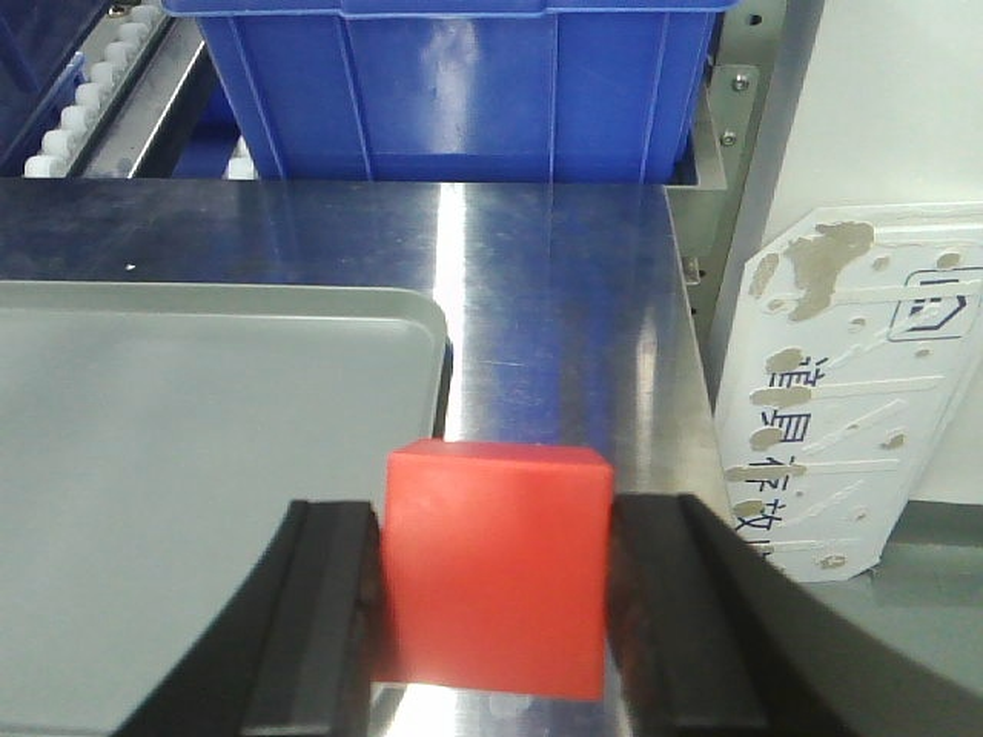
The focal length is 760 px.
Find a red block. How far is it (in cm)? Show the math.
Position in the image: (489, 590)
Opposite edges: (381, 561), (608, 575)
Size in pixels = sqrt((608 - 381)**2 + (575 - 561)**2) = 227 px
True size ~ 3.2 cm
Depth = focal length * true size / size in pixels = 760 * 3.2 / 227 = 10.7 cm
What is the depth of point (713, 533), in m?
0.098
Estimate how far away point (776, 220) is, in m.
0.817
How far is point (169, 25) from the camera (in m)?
0.793
